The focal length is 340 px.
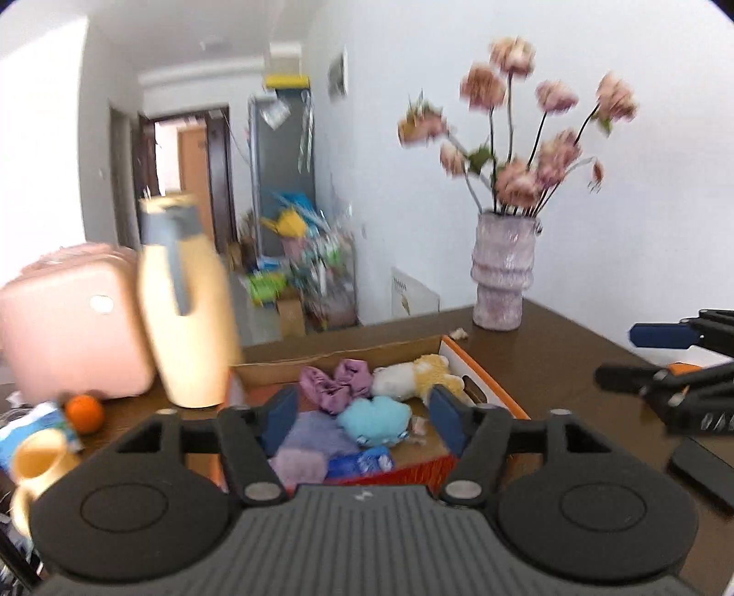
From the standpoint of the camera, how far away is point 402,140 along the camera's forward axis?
0.426 m

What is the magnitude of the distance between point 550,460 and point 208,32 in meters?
3.865

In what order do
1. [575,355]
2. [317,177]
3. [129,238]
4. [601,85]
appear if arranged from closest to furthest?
[601,85] → [575,355] → [317,177] → [129,238]

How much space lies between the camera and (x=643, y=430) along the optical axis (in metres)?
0.356

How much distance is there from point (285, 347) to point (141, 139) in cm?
404.5

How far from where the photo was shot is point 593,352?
573 mm

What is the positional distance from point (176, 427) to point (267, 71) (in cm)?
421.8

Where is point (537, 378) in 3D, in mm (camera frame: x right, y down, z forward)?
(290, 119, 516)

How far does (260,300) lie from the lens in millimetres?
2697

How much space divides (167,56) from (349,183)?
2946 mm

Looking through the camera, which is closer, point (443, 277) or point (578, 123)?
point (578, 123)

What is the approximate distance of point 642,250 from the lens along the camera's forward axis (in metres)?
0.510

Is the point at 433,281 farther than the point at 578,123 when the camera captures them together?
Yes

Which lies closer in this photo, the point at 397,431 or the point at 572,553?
the point at 572,553

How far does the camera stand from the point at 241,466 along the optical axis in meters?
0.067

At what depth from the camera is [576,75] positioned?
20.77 inches

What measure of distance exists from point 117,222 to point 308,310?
2.313m

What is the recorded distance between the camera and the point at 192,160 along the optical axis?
13.096ft

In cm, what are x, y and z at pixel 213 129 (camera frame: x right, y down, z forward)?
(-199.3, -234.7, 375.8)

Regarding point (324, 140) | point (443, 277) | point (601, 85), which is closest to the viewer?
point (601, 85)

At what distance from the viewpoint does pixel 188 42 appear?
2372mm

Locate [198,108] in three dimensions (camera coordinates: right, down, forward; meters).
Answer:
(-2.148, -2.572, 3.509)

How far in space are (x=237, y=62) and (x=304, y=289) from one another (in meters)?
3.215
